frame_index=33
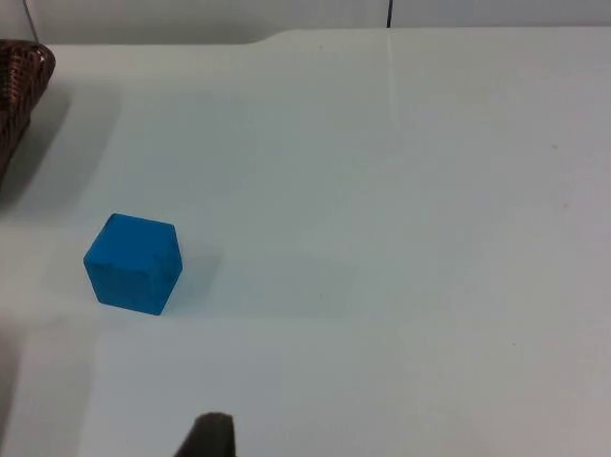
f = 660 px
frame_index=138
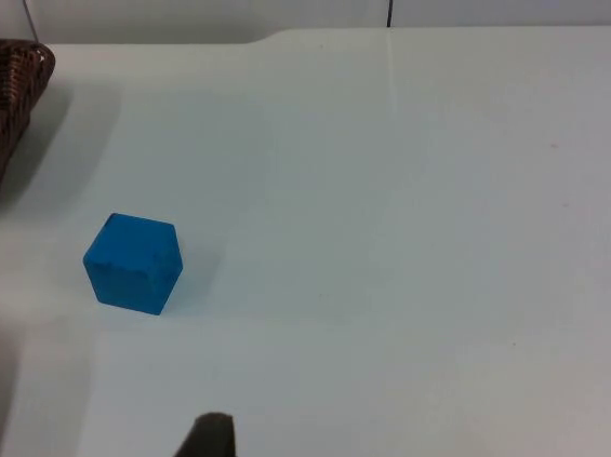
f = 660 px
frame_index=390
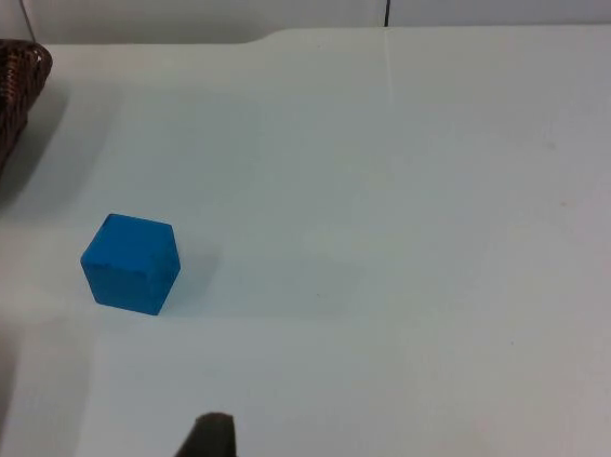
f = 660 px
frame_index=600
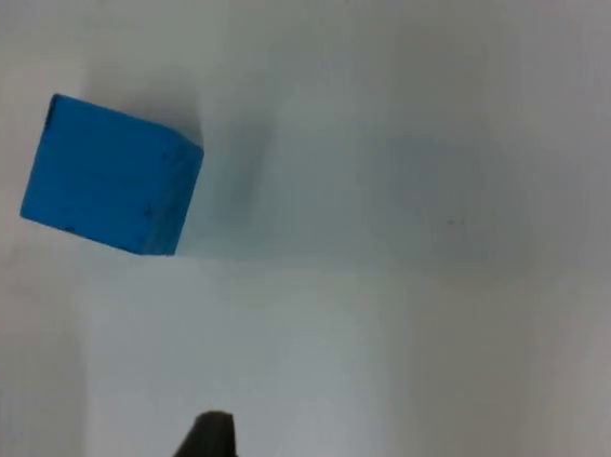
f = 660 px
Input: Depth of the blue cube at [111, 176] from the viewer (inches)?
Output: 9.4 inches
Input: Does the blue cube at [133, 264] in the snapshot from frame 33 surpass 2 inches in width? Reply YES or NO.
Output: YES
